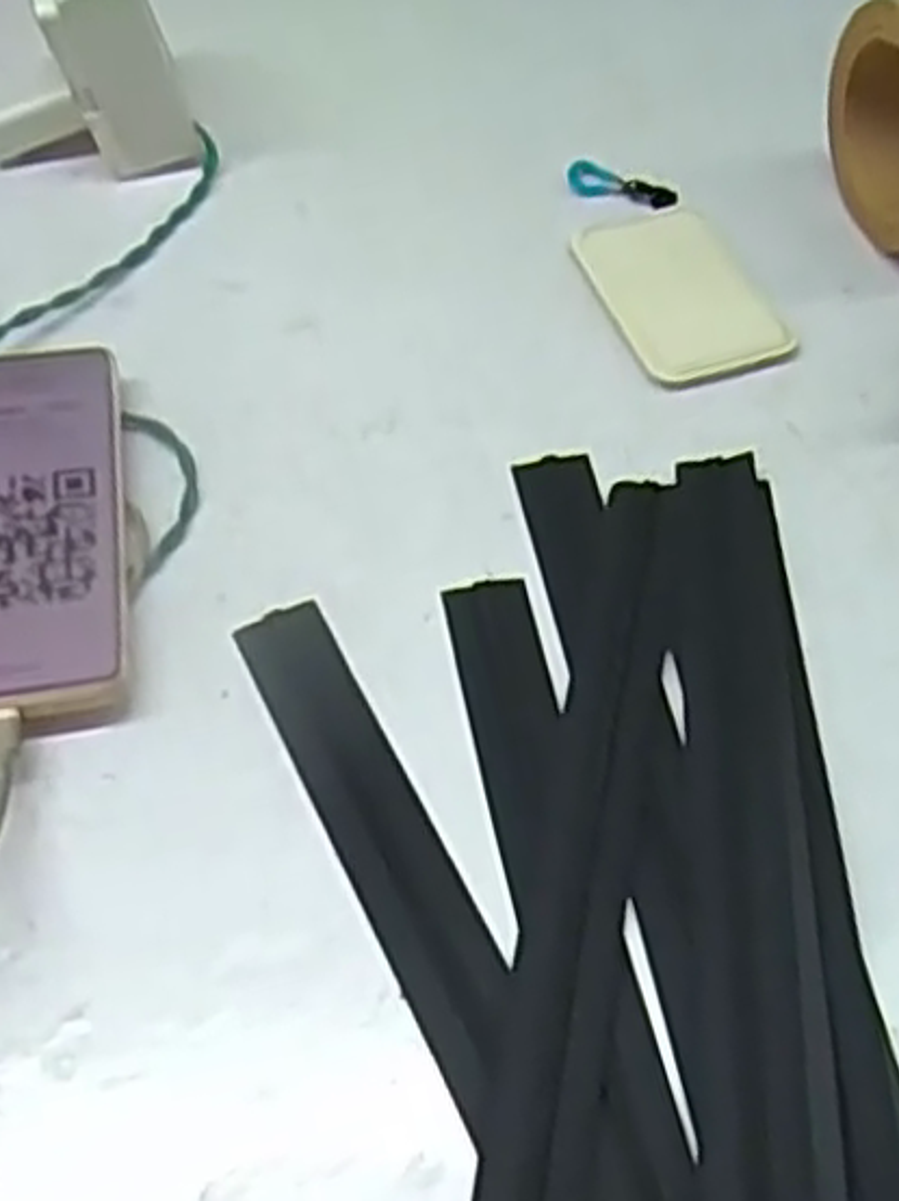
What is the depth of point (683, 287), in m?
0.580
